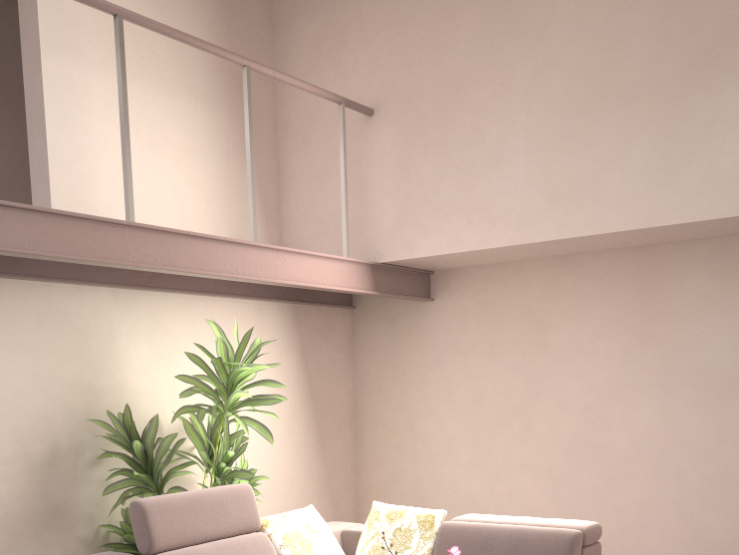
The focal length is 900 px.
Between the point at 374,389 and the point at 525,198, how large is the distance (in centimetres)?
202

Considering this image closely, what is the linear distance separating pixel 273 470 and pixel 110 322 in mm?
1653

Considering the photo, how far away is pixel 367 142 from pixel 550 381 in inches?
77.4

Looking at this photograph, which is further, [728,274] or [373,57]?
[373,57]

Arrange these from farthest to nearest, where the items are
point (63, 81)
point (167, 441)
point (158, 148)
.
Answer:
point (158, 148) > point (63, 81) > point (167, 441)

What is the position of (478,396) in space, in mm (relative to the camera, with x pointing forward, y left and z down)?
(6378, -771, 824)

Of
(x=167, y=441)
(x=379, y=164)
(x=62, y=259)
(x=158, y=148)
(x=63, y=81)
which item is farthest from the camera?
(x=379, y=164)

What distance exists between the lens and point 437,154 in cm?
594

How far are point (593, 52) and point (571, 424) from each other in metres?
2.22

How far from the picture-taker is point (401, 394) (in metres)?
6.74

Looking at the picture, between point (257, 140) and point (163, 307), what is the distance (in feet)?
5.11

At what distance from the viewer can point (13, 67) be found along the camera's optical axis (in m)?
7.02

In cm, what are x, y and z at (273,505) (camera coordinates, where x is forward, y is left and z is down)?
(608, 66, 155)

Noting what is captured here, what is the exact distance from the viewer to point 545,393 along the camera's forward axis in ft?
20.0

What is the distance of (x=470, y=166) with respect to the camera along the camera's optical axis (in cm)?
580

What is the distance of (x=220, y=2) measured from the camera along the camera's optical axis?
636cm

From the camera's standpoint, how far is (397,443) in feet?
22.1

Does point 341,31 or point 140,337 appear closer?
point 140,337

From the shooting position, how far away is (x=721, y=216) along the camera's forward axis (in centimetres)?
493

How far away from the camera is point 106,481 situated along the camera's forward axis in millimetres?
4942

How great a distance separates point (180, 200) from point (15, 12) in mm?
2344

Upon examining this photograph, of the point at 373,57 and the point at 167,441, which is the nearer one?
the point at 167,441

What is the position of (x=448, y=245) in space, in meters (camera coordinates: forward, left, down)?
(5.84, -0.49, -0.18)
